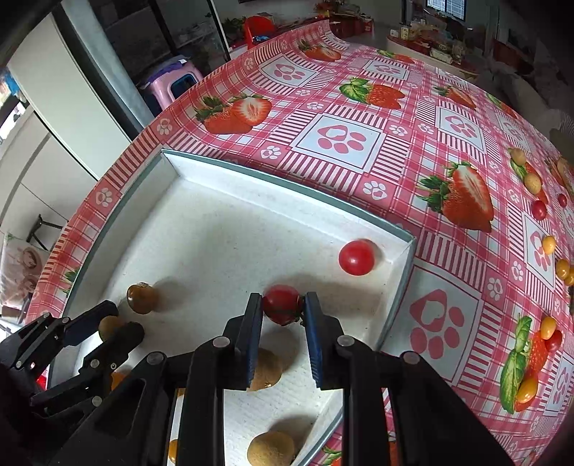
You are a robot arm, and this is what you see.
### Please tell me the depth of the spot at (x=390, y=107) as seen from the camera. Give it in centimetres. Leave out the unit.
20.1

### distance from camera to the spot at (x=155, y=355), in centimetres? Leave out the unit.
6.6

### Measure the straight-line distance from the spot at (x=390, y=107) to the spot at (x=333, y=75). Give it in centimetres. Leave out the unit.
11.3

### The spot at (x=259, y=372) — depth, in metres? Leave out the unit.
0.100

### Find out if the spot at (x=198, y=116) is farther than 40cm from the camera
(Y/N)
N

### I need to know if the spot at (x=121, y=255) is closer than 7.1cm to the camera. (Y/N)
N

